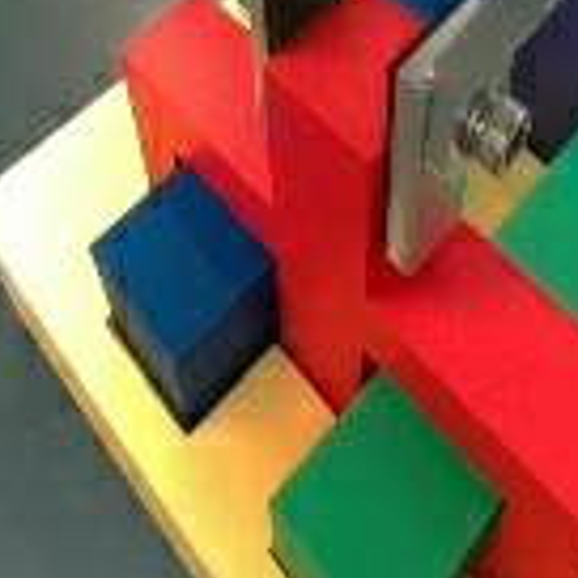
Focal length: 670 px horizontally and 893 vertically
Relative to the camera, the point at (x=142, y=172) sits at a depth of 8.8 inches.
As far as I can tell, the point at (x=172, y=163) is 7.8 inches from the camera.
The distance between the lens and the point at (x=78, y=218) is 8.5 inches.
The estimated distance from the point at (x=567, y=116) to the point at (x=142, y=172) is 5.5 inches.
Relative to the camera, the point at (x=550, y=397) sits at a depth of 5.3 inches.
The real-world distance between the point at (x=172, y=163) and the point at (x=550, y=397) is approximately 4.6 inches.
